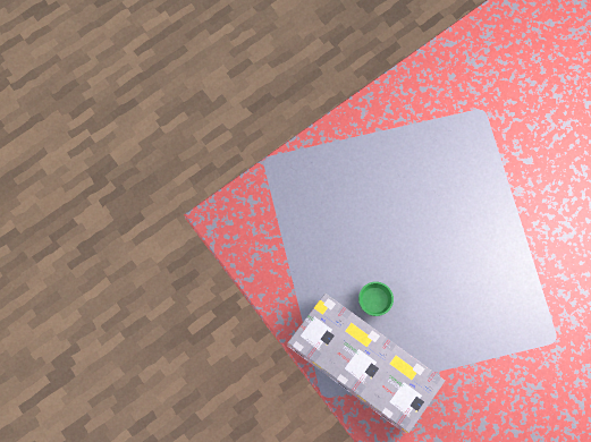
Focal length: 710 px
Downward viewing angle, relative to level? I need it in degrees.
74
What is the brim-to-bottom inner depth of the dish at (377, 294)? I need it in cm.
1.2
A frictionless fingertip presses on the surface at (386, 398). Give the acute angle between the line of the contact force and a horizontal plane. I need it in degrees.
90
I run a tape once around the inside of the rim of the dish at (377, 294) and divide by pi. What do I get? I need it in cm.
4.7
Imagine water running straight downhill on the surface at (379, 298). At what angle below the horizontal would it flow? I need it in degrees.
0
